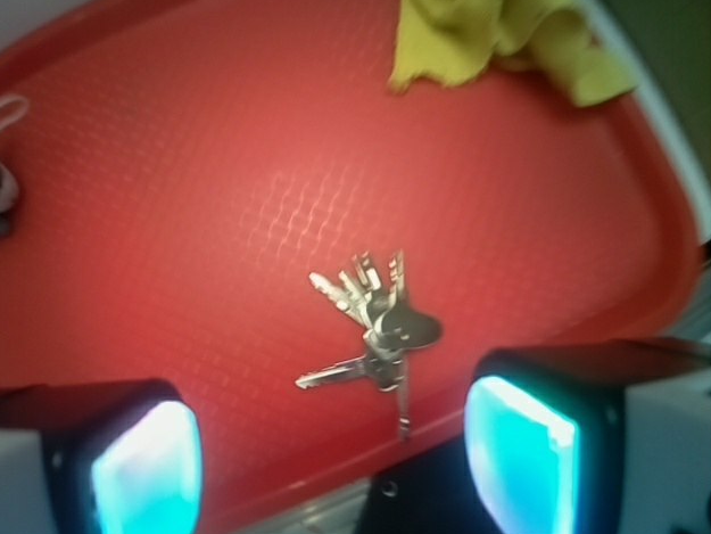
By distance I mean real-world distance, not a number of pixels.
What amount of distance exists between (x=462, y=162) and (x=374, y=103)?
2.32 inches

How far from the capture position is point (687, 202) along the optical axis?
19.9 cm

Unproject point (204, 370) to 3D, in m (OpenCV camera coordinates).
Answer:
(-0.077, 0.053, 0.185)

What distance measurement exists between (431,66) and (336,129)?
6.6cm

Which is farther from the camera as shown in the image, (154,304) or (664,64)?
(664,64)

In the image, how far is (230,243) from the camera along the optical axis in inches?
7.66

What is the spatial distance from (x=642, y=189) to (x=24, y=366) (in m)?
0.36

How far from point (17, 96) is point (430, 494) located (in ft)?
1.05

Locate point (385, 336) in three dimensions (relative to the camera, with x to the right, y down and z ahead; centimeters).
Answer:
(1.5, 3.5, 18.8)

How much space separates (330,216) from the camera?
199 mm

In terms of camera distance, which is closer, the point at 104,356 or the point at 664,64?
the point at 104,356

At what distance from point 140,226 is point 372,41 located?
16.8cm

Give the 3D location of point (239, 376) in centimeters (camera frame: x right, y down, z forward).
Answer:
(-5.8, 5.5, 18.5)

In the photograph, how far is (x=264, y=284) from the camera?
192 mm

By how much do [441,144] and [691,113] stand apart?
0.17 meters

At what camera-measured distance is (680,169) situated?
0.23m

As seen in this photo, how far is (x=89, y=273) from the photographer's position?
0.618 feet

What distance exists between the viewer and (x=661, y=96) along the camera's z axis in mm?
233

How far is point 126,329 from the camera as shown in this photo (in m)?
0.18

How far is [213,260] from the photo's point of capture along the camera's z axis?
19.3 cm
